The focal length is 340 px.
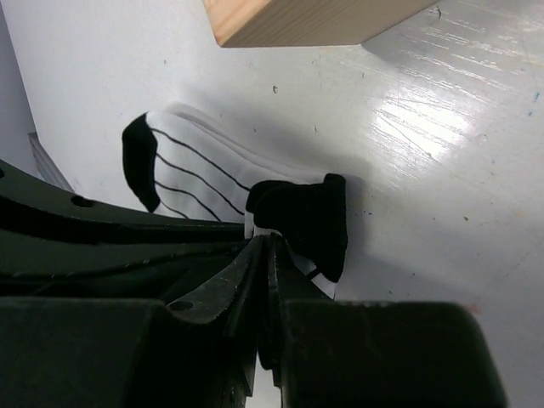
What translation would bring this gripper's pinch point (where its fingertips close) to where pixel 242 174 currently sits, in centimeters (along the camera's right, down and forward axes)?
(-1.2, -3.1, 0.8)

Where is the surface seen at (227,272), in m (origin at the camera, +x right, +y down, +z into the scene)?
(-0.015, 0.021, 0.099)

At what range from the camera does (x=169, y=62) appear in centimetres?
18.4

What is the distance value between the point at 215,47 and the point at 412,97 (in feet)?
0.317

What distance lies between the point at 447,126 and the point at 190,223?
0.115 m

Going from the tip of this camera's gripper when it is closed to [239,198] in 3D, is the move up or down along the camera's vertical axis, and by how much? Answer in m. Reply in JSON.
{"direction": "up", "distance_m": 0.020}

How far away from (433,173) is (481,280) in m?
0.035

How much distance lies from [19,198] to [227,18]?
0.118 m

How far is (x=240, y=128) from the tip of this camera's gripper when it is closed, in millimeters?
55

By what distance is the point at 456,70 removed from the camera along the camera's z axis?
0.281 ft

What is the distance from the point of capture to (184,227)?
154mm

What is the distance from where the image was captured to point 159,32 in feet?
0.595

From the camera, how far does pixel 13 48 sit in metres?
0.491

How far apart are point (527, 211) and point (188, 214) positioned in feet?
0.552

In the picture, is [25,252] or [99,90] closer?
[25,252]

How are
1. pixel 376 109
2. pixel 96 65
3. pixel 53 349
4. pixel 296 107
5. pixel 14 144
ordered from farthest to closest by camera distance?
pixel 14 144 > pixel 96 65 > pixel 296 107 > pixel 376 109 > pixel 53 349

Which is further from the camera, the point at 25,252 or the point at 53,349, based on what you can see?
the point at 25,252

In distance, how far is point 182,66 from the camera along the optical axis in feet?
0.577

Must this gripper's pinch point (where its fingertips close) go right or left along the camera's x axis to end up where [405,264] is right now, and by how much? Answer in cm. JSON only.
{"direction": "right", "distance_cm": 5.0}

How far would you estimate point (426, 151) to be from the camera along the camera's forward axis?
9.8cm

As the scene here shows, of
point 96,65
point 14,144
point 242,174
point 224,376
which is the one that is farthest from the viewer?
point 14,144

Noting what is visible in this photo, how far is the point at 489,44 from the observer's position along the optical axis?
0.259 ft

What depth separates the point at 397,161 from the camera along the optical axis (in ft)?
0.347

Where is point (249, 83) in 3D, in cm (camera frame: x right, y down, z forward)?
(-1.3, -5.1, 14.3)

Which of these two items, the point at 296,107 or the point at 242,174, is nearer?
the point at 296,107

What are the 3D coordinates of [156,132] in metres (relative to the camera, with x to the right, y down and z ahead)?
(-0.071, -0.041, 0.194)
